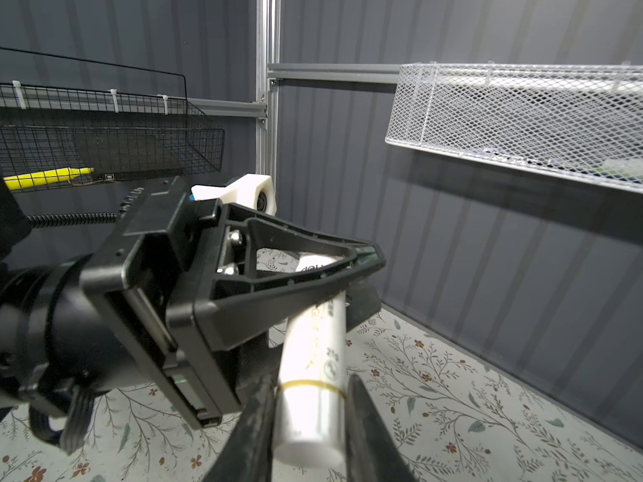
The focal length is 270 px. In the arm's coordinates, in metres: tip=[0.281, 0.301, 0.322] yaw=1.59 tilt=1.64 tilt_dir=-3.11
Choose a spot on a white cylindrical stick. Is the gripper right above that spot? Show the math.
White cylindrical stick: pixel (310, 430)
Going straight down, the gripper lands at: (307, 389)
Error right in the image ~ 0.001 m
Error up in the image ~ -0.015 m
Image right, in the arm's axes = (cos(yaw), sin(yaw)) = (cos(1.59), sin(1.59)) = (-0.019, 1.000)
Image up, in the arm's axes = (-sin(yaw), cos(yaw)) = (-1.000, -0.019)
Move = error right * image right + error up * image up = 0.001 * (-0.019, 1.000) + (-0.015) * (-1.000, -0.019) = (0.015, 0.001) m
New position = tip + move = (0.281, 0.301) + (0.015, 0.001) = (0.296, 0.302) m
Length of the move = sqrt(0.015**2 + 0.001**2) = 0.015 m
Lined up (within 0.02 m)? 0.015 < 0.02, so yes
